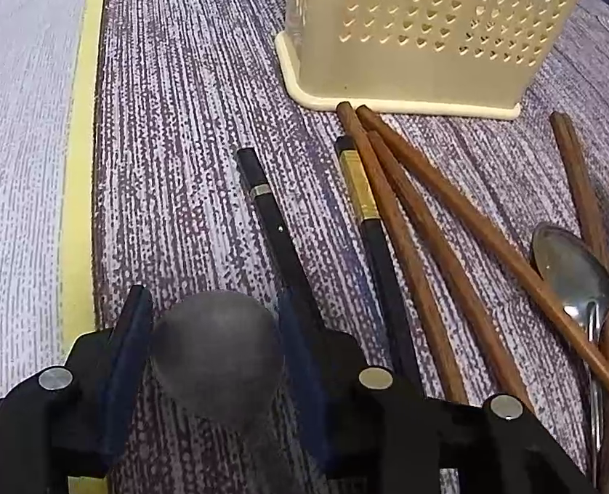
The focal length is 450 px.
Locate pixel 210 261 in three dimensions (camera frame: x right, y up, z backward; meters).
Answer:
(-0.030, -0.005, -0.140)

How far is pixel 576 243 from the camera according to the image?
17.1cm

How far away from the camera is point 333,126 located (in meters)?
0.184

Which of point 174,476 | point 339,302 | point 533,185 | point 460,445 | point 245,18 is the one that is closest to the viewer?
point 460,445

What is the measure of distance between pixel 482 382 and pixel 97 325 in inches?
4.84

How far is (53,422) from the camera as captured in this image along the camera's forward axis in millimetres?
66

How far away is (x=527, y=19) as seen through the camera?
16.3 cm

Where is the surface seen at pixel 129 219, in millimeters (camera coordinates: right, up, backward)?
(-58, 9, -141)

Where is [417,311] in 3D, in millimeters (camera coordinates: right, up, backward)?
(38, -22, -144)

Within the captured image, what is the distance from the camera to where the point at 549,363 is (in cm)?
14.4

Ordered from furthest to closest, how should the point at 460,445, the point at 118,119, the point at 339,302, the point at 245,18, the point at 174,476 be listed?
1. the point at 245,18
2. the point at 118,119
3. the point at 339,302
4. the point at 174,476
5. the point at 460,445

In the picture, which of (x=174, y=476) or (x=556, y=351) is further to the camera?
(x=556, y=351)

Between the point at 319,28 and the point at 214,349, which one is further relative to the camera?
the point at 319,28

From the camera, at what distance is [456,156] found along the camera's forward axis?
19.0 cm

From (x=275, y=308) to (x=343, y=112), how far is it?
91 millimetres

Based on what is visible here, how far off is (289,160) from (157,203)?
2.11 inches

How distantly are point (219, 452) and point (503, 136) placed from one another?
188 mm

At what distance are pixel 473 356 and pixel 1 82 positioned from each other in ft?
0.748

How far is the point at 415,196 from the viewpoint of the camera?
0.165 m

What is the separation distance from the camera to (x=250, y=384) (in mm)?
118

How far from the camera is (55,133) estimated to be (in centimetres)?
15.3

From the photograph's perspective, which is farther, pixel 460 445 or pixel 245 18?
pixel 245 18

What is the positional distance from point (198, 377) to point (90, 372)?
0.040 metres
